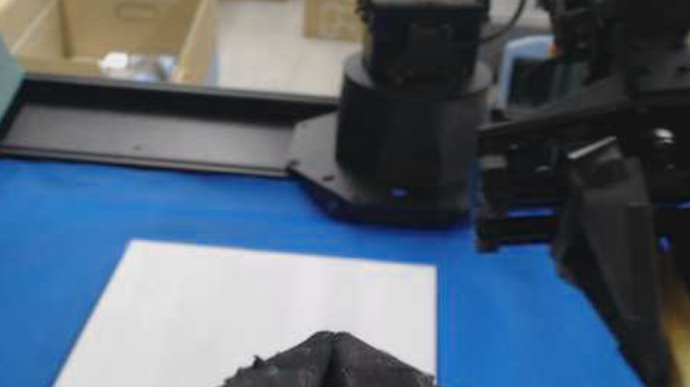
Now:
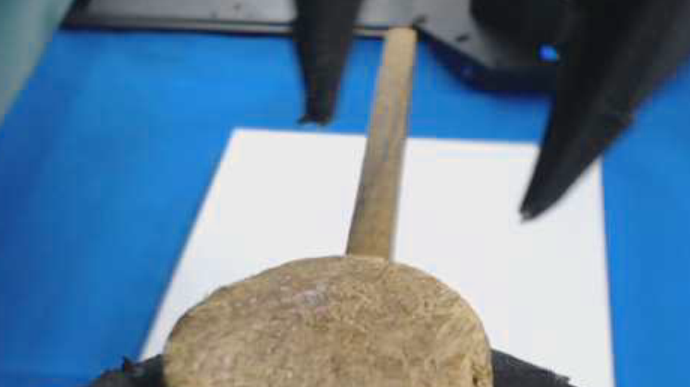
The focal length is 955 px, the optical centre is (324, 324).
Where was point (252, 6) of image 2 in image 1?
[150, 147]
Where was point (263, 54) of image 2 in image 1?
[157, 184]
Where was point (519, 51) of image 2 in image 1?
[373, 190]
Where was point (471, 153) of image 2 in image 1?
[332, 267]
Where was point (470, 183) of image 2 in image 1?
[329, 289]
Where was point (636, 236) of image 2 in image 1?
[462, 332]
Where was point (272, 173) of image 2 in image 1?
[162, 276]
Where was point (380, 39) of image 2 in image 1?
[257, 177]
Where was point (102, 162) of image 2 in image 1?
[12, 263]
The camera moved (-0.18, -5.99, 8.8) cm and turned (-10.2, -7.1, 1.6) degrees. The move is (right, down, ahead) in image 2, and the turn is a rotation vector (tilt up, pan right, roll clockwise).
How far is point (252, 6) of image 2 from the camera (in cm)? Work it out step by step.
Same point in image 1: (150, 147)
Lens distortion: small
With the camera's turn undone = (150, 147) rotated by (10.2, 7.1, -1.6) degrees = (257, -29)
Parallax in y = -29 - 6 = -35 px
Pixels from centre = -29 - 324 = -353 px
Depth = (focal length · move down - pixels from centre · move ahead) / parallax = (955 · (-5.99) - (-353) · 8.8) / (-35) = (-5720.45 - (-3106.4)) / (-35) = -2614.05 / (-35) = 74.7 cm
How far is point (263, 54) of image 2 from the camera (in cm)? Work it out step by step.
Same point in image 1: (157, 184)
Lens distortion: small
With the camera's turn undone = (157, 184) rotated by (10.2, 7.1, -1.6) degrees = (266, 10)
Parallax in y = 10 - 54 = -44 px
Pixels from centre = 10 - 324 = -314 px
Depth = (focal length · move down - pixels from centre · move ahead) / parallax = (955 · (-5.99) - (-314) · 8.8) / (-44) = (-5720.45 - (-2763.2)) / (-44) = -2957.25 / (-44) = 67.2 cm
